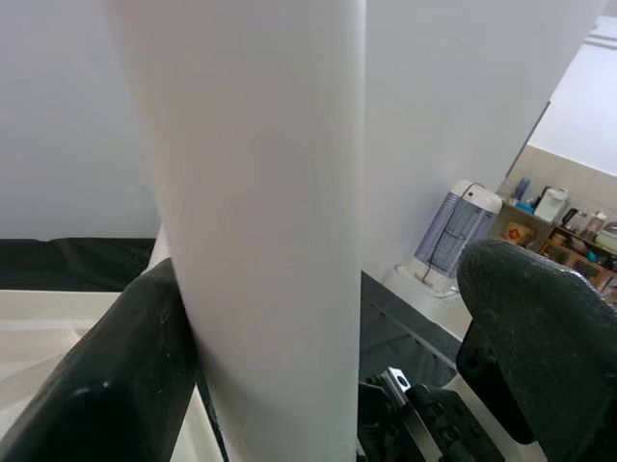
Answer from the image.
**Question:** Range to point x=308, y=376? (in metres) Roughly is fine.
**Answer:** About 0.07 metres from the camera.

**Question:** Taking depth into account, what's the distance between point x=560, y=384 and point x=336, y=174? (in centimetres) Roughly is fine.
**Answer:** Just about 5 centimetres.

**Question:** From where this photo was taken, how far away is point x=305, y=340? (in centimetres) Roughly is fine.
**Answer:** It's about 7 centimetres away.

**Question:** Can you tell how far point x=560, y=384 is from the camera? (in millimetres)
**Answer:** I'd estimate 63 millimetres.

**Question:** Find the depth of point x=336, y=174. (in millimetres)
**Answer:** It's about 62 millimetres away.

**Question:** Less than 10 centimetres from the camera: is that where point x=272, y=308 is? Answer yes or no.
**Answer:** yes

